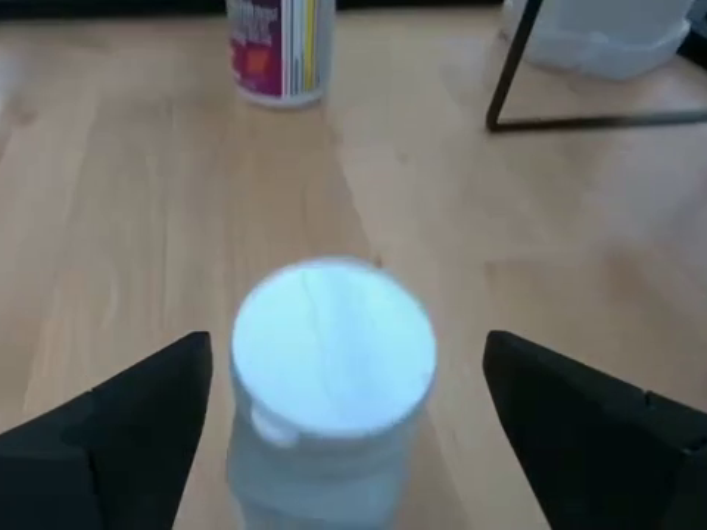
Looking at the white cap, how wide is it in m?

0.038

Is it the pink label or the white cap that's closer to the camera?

white cap

